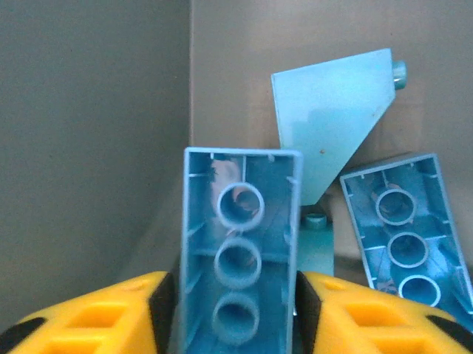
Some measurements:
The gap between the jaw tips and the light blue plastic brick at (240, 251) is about 1.2 cm.
